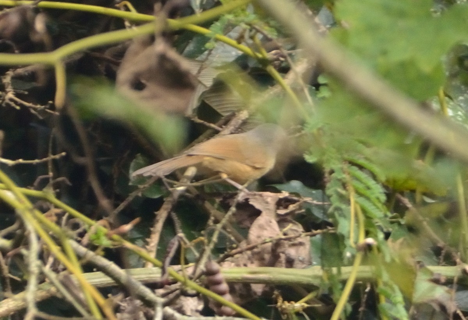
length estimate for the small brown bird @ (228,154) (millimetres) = 125
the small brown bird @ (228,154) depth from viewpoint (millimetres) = 705
